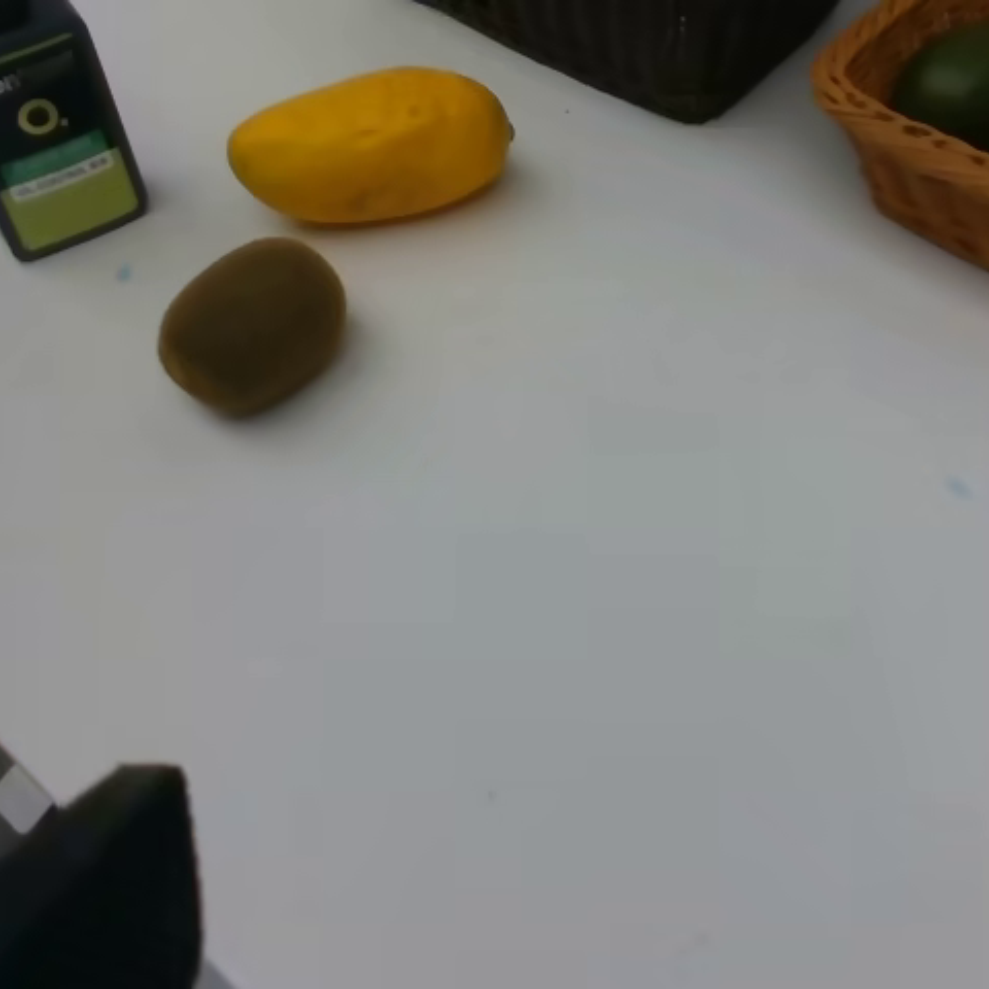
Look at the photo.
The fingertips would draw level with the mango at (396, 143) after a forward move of 428 millimetres.
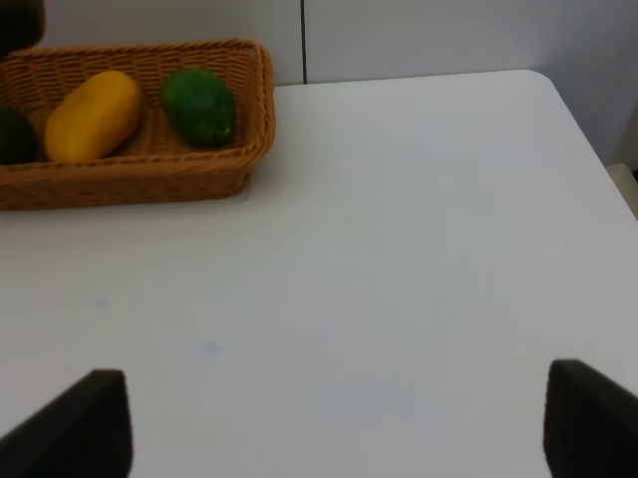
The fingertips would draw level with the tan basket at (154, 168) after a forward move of 376 millimetres.
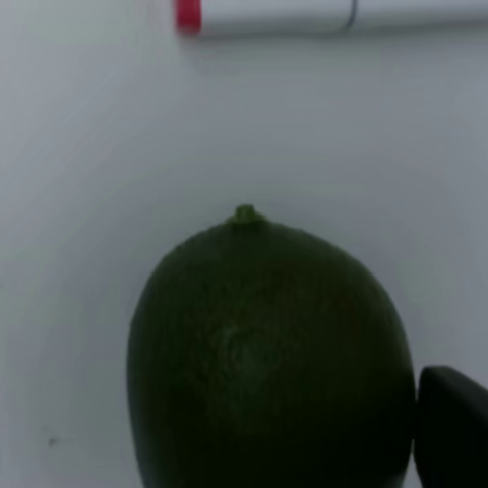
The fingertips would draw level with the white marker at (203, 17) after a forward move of 44 millimetres.
